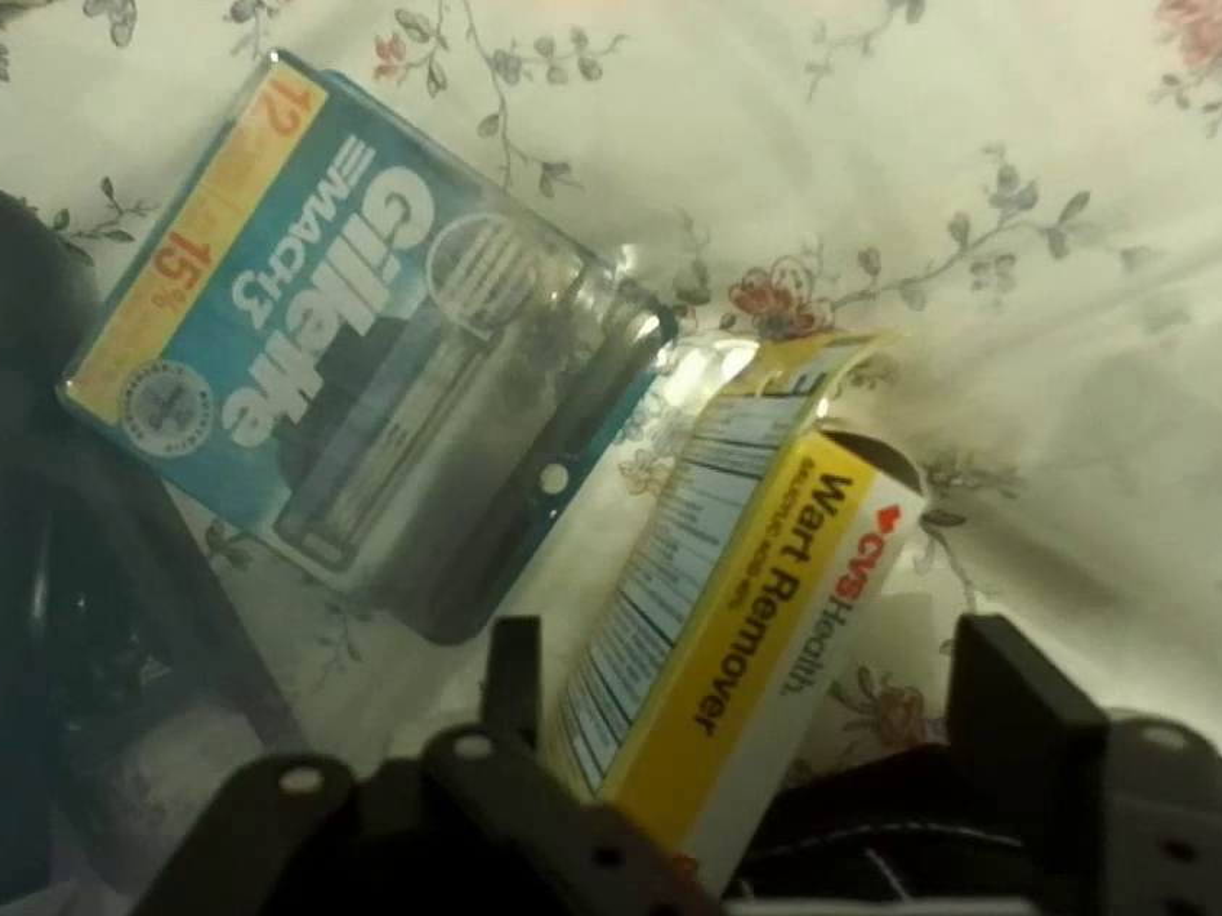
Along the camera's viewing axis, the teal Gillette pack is 23 cm out.
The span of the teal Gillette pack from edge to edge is 11 cm.
